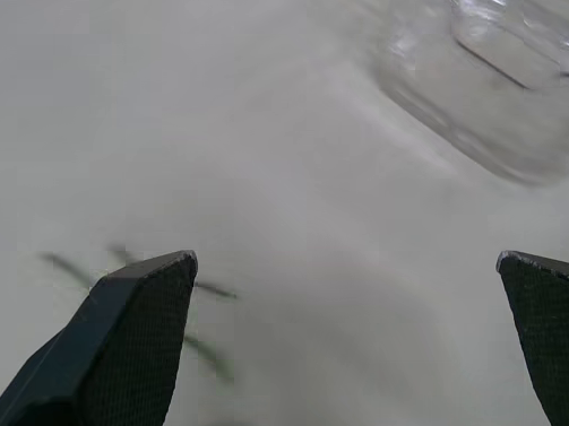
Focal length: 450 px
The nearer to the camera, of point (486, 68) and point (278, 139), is point (278, 139).
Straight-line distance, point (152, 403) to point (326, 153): 0.182 meters.
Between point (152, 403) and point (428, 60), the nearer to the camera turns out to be point (152, 403).
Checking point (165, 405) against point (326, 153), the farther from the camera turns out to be point (326, 153).
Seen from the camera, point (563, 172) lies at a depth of 0.250 meters.
